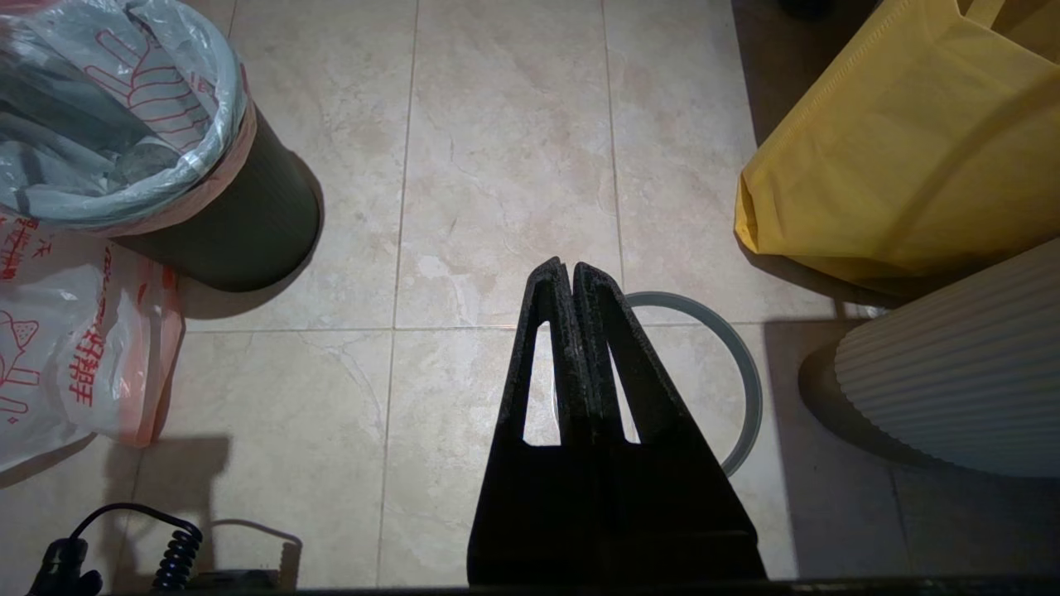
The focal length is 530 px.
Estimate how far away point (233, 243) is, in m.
0.583
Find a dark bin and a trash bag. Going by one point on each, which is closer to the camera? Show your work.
Dark bin: pixel (241, 245), depth ≈ 59.6 cm
Trash bag: pixel (119, 67), depth ≈ 53.0 cm
Depths: 53.0 < 59.6
Answer: trash bag
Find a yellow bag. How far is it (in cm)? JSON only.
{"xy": [899, 191], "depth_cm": 51.2}
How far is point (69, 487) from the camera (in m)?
0.649
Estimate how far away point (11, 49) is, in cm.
49.7
